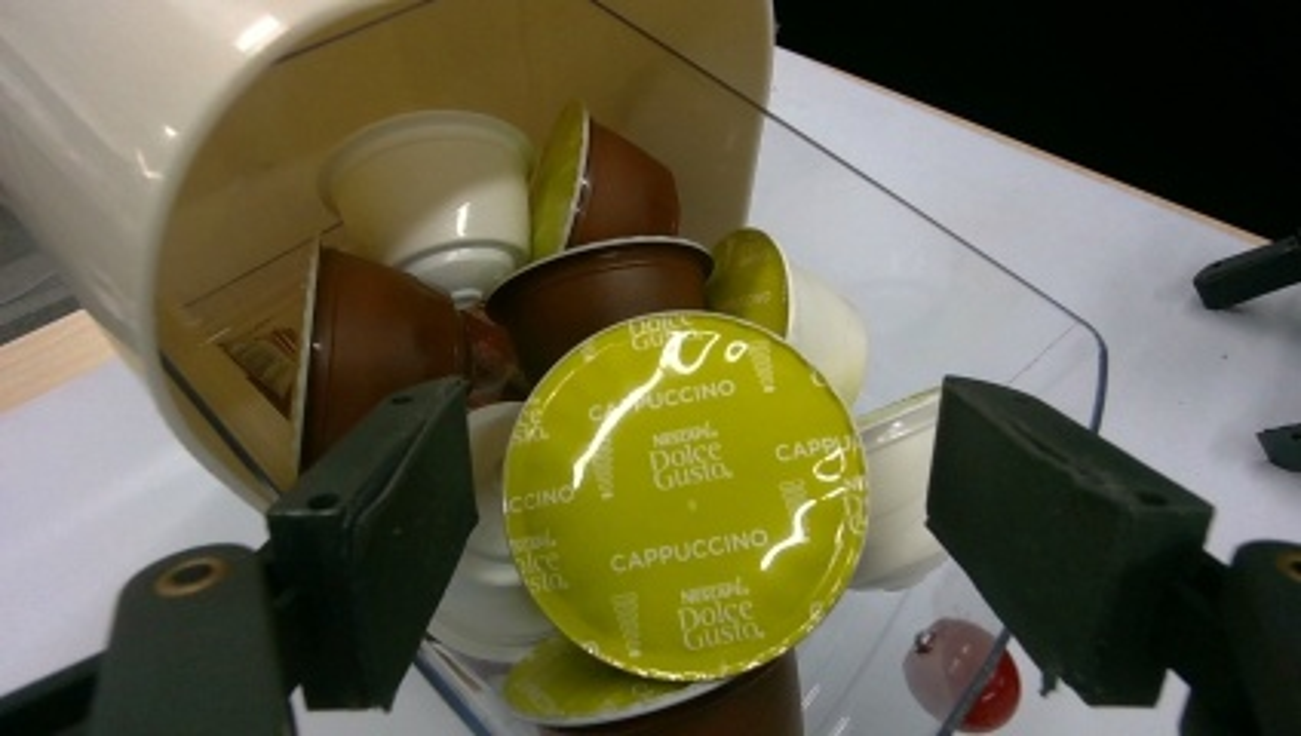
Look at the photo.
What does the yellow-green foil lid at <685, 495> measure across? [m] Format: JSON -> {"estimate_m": 0.047}
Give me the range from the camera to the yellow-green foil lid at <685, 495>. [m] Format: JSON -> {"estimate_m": 0.085}
